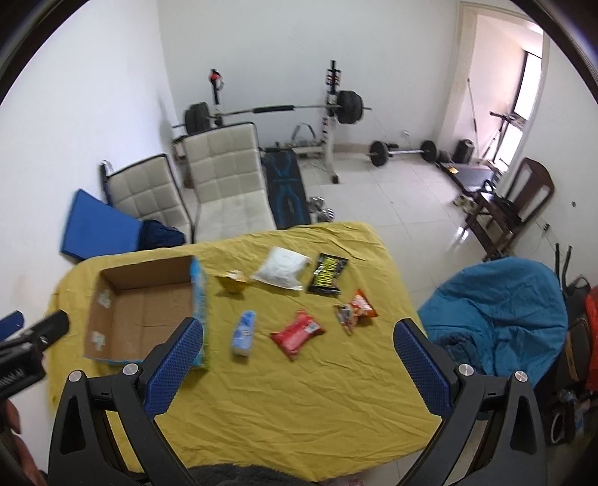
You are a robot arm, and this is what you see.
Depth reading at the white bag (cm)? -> 56.9 cm
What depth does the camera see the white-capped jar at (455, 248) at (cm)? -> not visible
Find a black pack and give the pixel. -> (327, 273)
